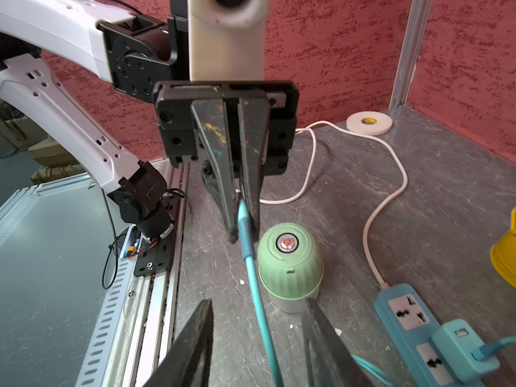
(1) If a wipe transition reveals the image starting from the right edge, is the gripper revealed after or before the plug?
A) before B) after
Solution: B
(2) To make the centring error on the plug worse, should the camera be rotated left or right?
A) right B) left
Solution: B
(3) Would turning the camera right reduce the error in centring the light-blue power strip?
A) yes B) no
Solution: A
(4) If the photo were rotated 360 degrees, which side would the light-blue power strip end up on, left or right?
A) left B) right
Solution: B
